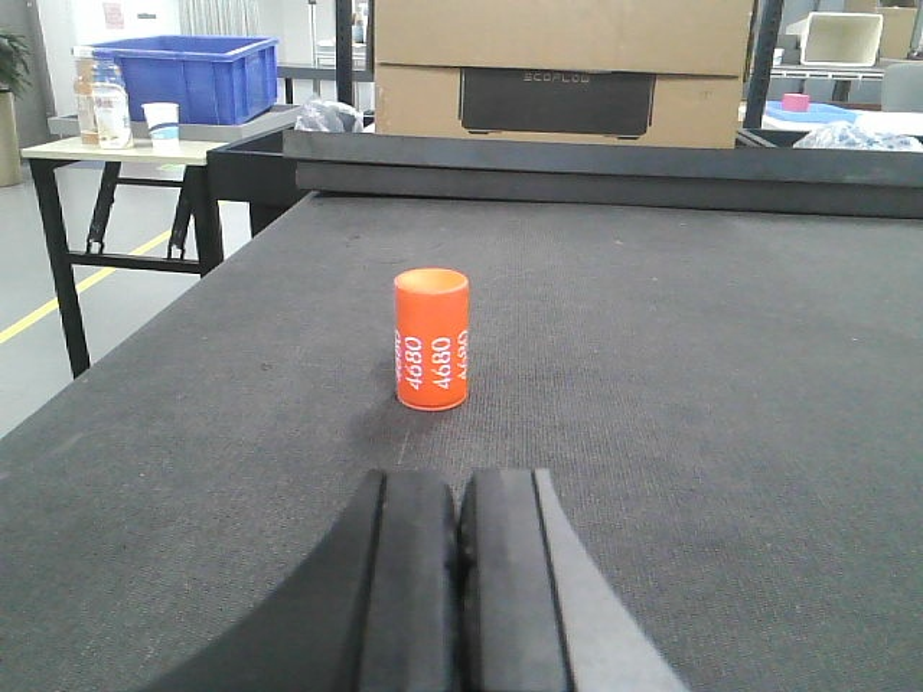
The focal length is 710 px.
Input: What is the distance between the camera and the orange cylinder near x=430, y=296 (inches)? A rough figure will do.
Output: 16 in
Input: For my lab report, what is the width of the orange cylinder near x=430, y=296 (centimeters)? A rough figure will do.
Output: 4 cm
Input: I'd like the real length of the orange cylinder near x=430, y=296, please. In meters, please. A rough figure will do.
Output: 0.09 m
